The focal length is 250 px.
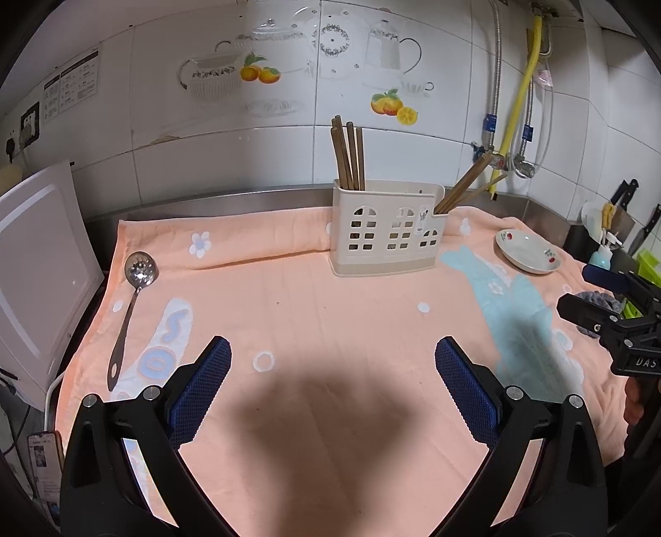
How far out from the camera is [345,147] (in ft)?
0.913

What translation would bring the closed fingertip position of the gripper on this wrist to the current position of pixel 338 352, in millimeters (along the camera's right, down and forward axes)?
(6, 63, 150)

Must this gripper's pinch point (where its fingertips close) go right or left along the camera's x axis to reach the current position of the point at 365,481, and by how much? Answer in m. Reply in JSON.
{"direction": "right", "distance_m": 0.028}

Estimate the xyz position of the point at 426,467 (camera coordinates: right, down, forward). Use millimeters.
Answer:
(85, 182, 165)

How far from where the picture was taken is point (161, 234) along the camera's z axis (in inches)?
14.40

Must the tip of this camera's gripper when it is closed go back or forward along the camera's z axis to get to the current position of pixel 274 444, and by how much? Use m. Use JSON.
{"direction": "forward", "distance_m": 0.053}

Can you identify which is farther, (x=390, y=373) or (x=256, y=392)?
(x=390, y=373)

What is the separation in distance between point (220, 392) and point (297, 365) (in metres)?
0.090

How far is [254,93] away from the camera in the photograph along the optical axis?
12.68 inches

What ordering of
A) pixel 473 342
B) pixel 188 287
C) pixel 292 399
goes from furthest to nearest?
1. pixel 188 287
2. pixel 473 342
3. pixel 292 399

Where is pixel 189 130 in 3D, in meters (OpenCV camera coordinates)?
(-0.234, -0.222, 0.324)

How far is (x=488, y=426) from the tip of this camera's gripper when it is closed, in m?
0.090

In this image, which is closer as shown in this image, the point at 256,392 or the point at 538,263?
the point at 256,392

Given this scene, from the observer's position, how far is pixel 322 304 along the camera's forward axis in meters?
0.349

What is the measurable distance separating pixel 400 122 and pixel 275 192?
266 mm

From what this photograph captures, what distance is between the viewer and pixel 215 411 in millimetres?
203

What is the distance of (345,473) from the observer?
16.5 centimetres

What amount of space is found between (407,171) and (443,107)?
163 mm

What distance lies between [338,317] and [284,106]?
0.337 metres

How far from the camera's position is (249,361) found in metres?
0.261

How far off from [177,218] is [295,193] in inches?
8.22

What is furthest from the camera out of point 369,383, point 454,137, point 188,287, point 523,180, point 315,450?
point 523,180

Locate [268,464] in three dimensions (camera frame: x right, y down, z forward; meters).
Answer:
(-0.056, 0.171, 0.166)

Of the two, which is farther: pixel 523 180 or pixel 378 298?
pixel 523 180

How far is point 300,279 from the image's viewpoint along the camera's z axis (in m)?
0.392

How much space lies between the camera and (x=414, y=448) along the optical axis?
18.3cm

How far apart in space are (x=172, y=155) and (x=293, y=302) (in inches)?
12.61
